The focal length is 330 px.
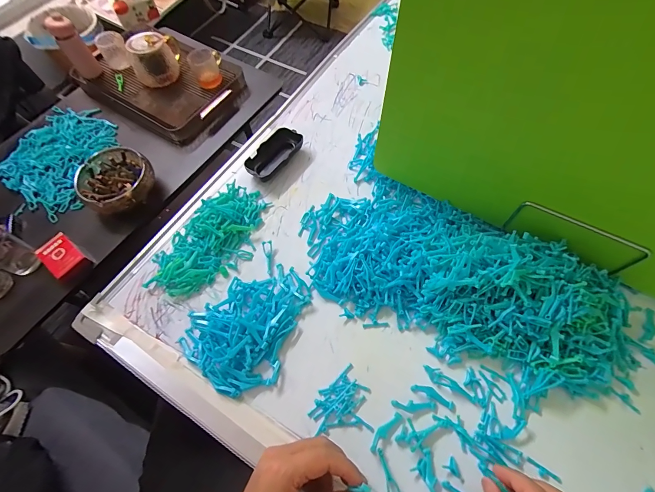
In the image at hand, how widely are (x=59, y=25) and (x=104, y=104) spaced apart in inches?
6.33

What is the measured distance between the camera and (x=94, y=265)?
62.9cm

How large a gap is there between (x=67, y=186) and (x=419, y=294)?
29.89 inches

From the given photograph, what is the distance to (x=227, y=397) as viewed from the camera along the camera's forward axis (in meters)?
0.390

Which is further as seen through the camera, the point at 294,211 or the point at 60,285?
the point at 60,285

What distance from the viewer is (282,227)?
505 millimetres

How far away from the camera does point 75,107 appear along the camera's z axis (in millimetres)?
834

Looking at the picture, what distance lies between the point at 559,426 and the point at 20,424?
0.825 metres

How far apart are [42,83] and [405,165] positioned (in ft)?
4.666

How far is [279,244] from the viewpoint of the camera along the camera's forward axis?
1.612 feet

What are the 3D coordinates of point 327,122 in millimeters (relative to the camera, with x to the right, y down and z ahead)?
(0, -228, 609)

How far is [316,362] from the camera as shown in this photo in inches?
16.29

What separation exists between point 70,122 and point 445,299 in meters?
0.912

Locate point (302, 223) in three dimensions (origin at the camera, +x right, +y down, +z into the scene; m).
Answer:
(-0.039, -0.034, 0.504)

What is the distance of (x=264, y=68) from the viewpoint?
4.801ft

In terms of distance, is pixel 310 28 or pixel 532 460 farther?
pixel 310 28

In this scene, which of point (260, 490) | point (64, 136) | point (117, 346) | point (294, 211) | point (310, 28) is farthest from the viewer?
point (310, 28)

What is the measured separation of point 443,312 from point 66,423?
685 millimetres

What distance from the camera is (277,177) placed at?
547 millimetres

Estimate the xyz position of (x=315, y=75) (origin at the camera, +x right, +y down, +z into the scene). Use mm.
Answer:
(-24, -343, 662)

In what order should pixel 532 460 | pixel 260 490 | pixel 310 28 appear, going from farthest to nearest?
pixel 310 28, pixel 532 460, pixel 260 490

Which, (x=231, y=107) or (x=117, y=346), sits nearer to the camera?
(x=117, y=346)

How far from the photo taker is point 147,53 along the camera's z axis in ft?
2.376
